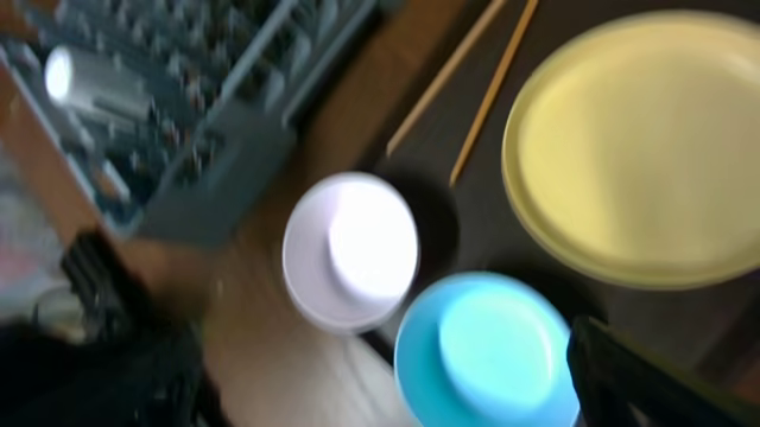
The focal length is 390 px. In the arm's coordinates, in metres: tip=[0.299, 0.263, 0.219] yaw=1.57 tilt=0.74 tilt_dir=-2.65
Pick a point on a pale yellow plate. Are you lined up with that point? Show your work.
Pale yellow plate: at (632, 152)
Spot straight below the gripper: (491, 313)
Error right in the image ≈ 0.104 m
Error up in the image ≈ 0.115 m
Image right, in the arm's axes = (cos(yaw), sin(yaw)) = (cos(1.57), sin(1.57)) = (0.001, 1.000)
Image up, in the arm's axes = (-sin(yaw), cos(yaw)) = (-1.000, 0.001)
Move = error right × image right + error up × image up = 0.104 × (0.001, 1.000) + 0.115 × (-1.000, 0.001) = (-0.115, 0.104) m
Target = tip + move = (0.299, 0.263) + (-0.115, 0.104) = (0.184, 0.367) m
Length of the move = √((-0.115)² + 0.104²) = 0.155 m
Lined up (within 0.02 m)? 0.155 ≥ 0.02, so no
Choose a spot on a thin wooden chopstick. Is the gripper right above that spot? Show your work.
Thin wooden chopstick: at (505, 63)
Spot straight below the gripper: (491, 313)
Error right in the image ≈ 0.022 m
Error up in the image ≈ 0.204 m
Image right, in the arm's axes = (cos(yaw), sin(yaw)) = (cos(1.57), sin(1.57)) = (0.001, 1.000)
Image up, in the arm's axes = (-sin(yaw), cos(yaw)) = (-1.000, 0.001)
Move = error right × image right + error up × image up = 0.022 × (0.001, 1.000) + 0.204 × (-1.000, 0.001) = (-0.204, 0.022) m
Target = tip + move = (0.299, 0.263) + (-0.204, 0.022) = (0.095, 0.285) m
Length of the move = √((-0.204)² + 0.022²) = 0.205 m
Lined up (within 0.02 m)? 0.205 ≥ 0.02, so no
